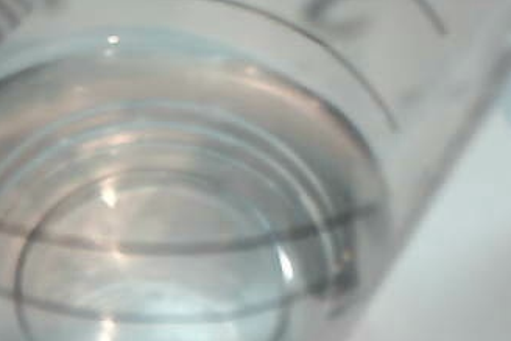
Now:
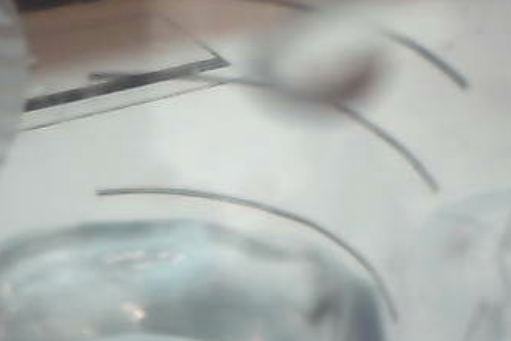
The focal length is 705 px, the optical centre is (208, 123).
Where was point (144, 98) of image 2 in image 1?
out of view
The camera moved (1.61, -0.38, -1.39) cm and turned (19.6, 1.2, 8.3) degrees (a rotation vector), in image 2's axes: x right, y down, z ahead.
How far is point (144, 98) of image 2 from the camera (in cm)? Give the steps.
In image 1: out of view, so can't triangulate
Depth by eye ≈ 33.6 cm
